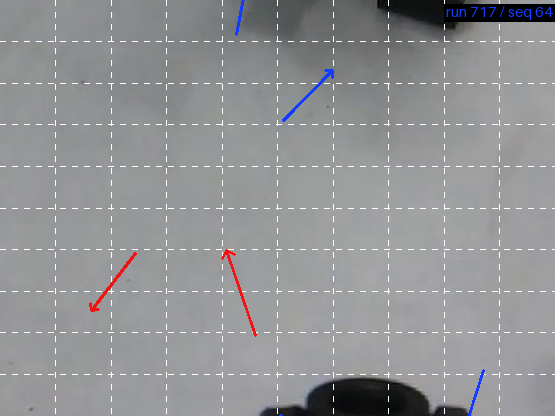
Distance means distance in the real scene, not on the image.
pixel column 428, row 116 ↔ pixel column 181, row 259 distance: 4.4 inches.
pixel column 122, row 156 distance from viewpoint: 12.3 inches.
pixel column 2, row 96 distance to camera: 12.6 inches.
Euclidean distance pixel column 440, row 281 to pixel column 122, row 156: 5.2 inches.
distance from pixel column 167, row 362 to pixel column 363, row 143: 4.4 inches.
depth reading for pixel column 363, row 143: 12.1 inches.
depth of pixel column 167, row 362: 11.7 inches.
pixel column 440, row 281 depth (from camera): 11.7 inches.
